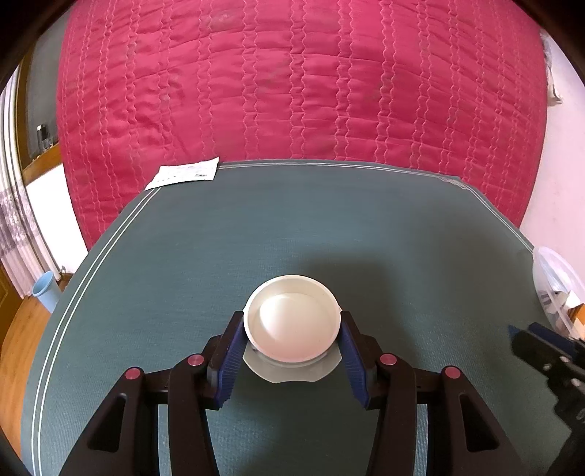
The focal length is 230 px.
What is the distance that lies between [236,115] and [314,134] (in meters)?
0.177

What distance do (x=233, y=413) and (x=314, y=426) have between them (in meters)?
0.049

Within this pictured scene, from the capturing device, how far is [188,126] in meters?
0.400

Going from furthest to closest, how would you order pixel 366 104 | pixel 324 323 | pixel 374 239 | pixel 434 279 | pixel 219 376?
pixel 366 104
pixel 374 239
pixel 434 279
pixel 324 323
pixel 219 376

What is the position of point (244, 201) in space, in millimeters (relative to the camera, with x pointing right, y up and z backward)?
(-70, 79, -309)

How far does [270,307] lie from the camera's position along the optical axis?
11.6cm

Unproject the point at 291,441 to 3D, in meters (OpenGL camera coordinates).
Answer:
(-0.001, -0.106, -0.098)

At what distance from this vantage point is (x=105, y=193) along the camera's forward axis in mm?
457

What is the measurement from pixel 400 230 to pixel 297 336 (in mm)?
218

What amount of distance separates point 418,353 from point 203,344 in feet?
0.522

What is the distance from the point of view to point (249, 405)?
0.115m

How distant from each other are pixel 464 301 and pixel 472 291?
0.026 m

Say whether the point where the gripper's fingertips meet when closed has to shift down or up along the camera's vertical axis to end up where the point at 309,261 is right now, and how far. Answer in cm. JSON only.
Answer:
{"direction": "up", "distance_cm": 3.1}

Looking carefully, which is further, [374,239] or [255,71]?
[255,71]

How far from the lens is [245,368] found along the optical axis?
0.134m

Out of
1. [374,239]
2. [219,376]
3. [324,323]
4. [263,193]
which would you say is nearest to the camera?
[219,376]

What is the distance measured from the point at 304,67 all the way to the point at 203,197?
0.342m

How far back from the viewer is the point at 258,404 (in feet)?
0.379

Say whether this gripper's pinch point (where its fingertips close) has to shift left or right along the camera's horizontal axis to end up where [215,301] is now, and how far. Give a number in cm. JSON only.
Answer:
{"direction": "left", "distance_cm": 6.5}

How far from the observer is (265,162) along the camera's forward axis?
446 mm

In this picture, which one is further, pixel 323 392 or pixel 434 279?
pixel 434 279

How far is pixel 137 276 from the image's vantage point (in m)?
0.191

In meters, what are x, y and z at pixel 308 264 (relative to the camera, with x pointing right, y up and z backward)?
(0.014, -0.007, -0.212)

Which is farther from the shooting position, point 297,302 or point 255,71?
point 255,71

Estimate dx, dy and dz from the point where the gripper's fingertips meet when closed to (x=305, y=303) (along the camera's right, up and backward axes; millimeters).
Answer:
(6, 10, 13)

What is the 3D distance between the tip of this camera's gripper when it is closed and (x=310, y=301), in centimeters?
1.9

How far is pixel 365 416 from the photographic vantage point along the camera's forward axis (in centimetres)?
10.9
